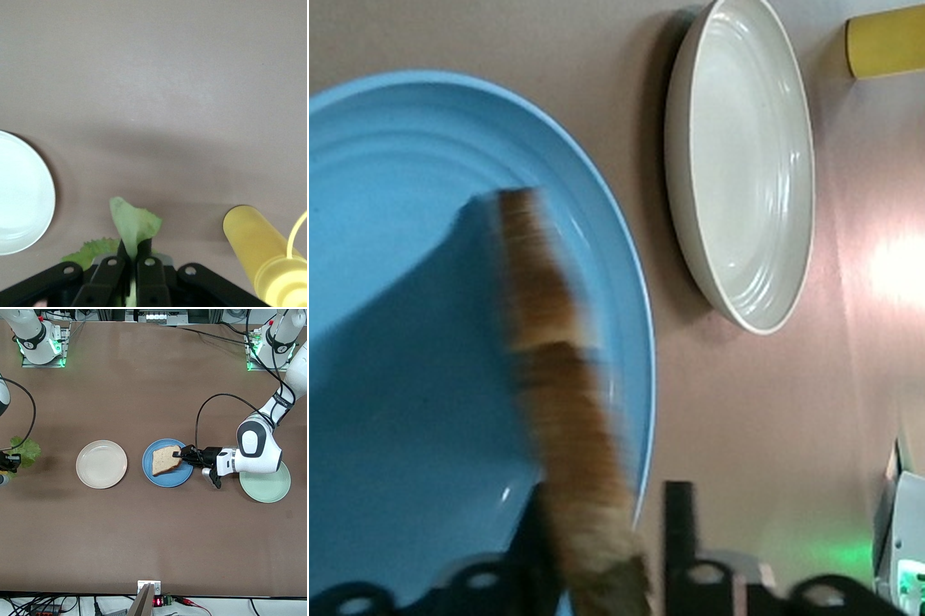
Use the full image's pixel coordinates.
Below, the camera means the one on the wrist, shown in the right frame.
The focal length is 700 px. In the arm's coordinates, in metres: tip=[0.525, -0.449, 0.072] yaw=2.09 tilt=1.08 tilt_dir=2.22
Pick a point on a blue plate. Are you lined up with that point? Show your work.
Blue plate: at (311, 359)
Going straight down, the gripper lands at: (397, 482)
Gap right in the image ≈ -0.026 m
Gap up in the image ≈ 0.038 m
Image right, in the arm's axes = (cos(yaw), sin(yaw)) = (cos(2.09), sin(2.09)) = (-0.496, 0.868)
Image up, in the arm's axes = (-sin(yaw), cos(yaw)) = (-0.868, -0.496)
Move = gap right × image right + gap up × image up = -0.026 × (-0.496, 0.868) + 0.038 × (-0.868, -0.496) = (-0.020, -0.041) m
Target = tip + move = (0.525, -0.449) + (-0.020, -0.041) = (0.505, -0.490) m
Distance to move = √((-0.020)² + (-0.041)²) = 0.046 m
Lined up (within 0.02 m)? 0.046 ≥ 0.02, so no
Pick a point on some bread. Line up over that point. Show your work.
Bread: at (559, 416)
Going straight down, the gripper lands at: (397, 482)
Gap right in the image ≈ -0.023 m, after correcting for the viewing angle (in raw pixels, the point is right of the landing spot)
Gap up in the image ≈ 0.029 m
Image right, in the arm's axes = (cos(yaw), sin(yaw)) = (cos(2.09), sin(2.09)) = (-0.496, 0.868)
Image up, in the arm's axes = (-sin(yaw), cos(yaw)) = (-0.868, -0.496)
Move = gap right × image right + gap up × image up = -0.023 × (-0.496, 0.868) + 0.029 × (-0.868, -0.496) = (-0.014, -0.034) m
Target = tip + move = (0.525, -0.449) + (-0.014, -0.034) = (0.511, -0.483) m
Distance to move = √((-0.014)² + (-0.034)²) = 0.037 m
Lined up already (within 0.02 m)? 0.037 ≥ 0.02, so no
